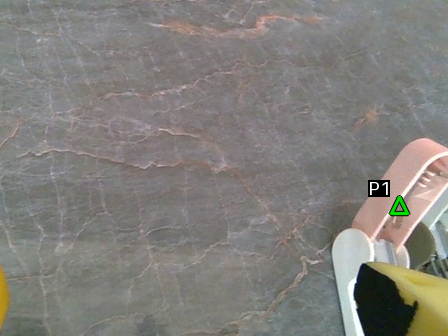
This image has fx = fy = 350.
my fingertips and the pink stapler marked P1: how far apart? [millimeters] 146 mm
